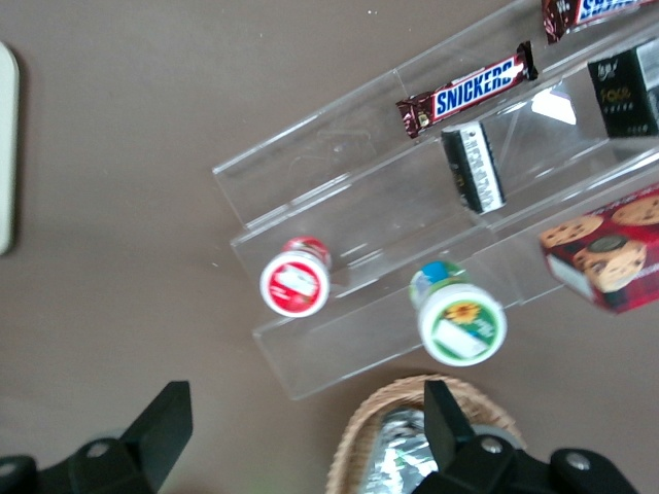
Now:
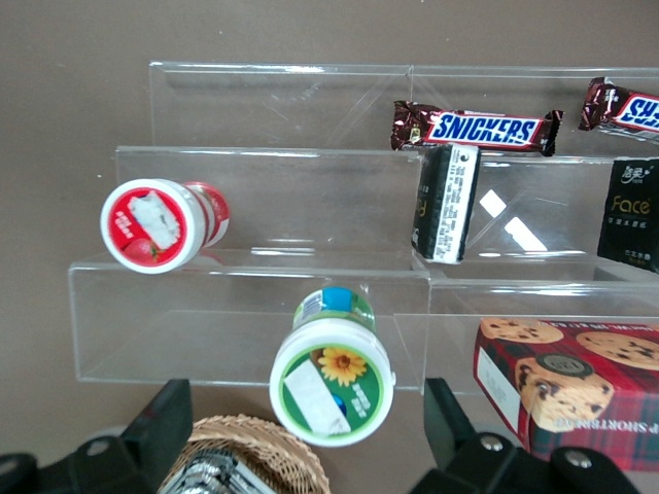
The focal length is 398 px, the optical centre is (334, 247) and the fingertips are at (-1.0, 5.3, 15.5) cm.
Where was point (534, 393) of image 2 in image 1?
[593, 272]
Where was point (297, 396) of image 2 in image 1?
[446, 342]
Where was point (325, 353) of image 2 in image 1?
[450, 311]
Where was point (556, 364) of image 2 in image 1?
[601, 246]
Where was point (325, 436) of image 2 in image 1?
[474, 357]
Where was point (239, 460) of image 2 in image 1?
[413, 410]
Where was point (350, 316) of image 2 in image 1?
[450, 280]
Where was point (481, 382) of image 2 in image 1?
[558, 278]
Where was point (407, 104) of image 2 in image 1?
[406, 101]
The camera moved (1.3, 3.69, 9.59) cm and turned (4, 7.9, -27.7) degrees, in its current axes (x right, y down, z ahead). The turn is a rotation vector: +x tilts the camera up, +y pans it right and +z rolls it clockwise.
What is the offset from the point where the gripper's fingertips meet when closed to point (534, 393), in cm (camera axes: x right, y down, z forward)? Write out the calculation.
In image 1: (593, 272)
Lens distortion: small
Without the rotation = (593, 272) rotated by (-4, -7.9, 27.7) degrees = (482, 395)
Disparity in x = 482 - 534 = -52 px
Pixels from centre = 482 - 334 = 148 px
Depth = (focal length × move right - pixels from centre × move ahead) / disparity = (398 × 1.3 - 148 × 9.59) / (-52) = (517.4 - 1419.32) / (-52) = -901.92 / (-52) = 17.3 cm
Right of the camera ≈ 8.8 cm
Down from the camera ≈ 6.5 cm
Offset = (right, down, depth) - fingertips = (8.8, 6.5, 17.3) - (-1.0, 5.3, 15.5) = (9.8, 1.2, 1.8) cm
Between the fingers? no
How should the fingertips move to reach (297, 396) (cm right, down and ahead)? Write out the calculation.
In image 1: (446, 342)
Lens distortion: small
Without the rotation = (446, 342) rotated by (-4, -7.9, 27.7) degrees = (329, 397)
Disparity in x = 329 - 297 = 32 px
Pixels from centre = 329 - 334 = -5 px
Depth = (focal length × move right - pixels from centre × move ahead) / disparity = (398 × 1.3 - (-5) × 9.59) / 32 = (517.4 - (-47.95)) / 32 = 565.35 / 32 = 17.7 cm
Right of the camera = (x - centre x) × depth / focal length = (297 - 334) × 17.7 / 398 = -1.6 cm
Down from the camera = (y - centre y) × depth / focal length = (396 - 247) × 17.7 / 398 = 6.6 cm
Offset = (right, down, depth) - fingertips = (-1.6, 6.6, 17.7) - (-1.0, 5.3, 15.5) = (-0.6, 1.3, 2.2) cm
Between the fingers? no
